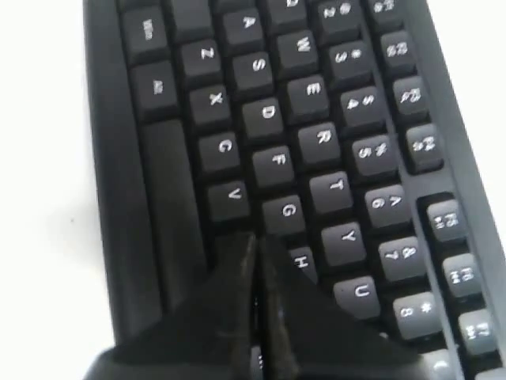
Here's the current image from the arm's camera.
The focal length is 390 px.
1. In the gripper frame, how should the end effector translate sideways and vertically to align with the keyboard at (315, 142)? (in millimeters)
23 mm to the right, 33 mm up.
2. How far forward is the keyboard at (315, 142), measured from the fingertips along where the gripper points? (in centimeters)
4.2 cm.
